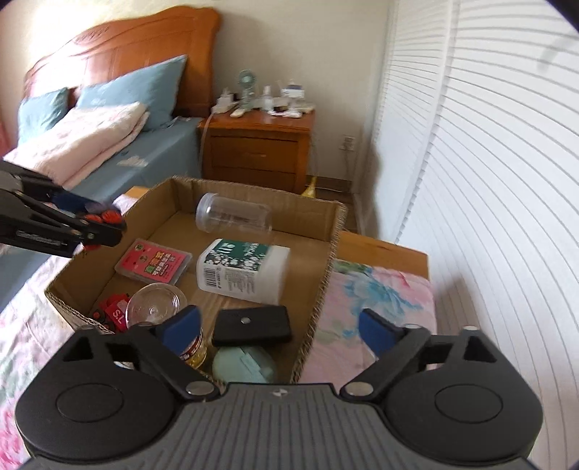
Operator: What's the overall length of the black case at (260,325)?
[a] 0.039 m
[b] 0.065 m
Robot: [b] 0.065 m
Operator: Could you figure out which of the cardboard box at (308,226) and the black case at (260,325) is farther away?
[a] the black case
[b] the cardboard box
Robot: [b] the cardboard box
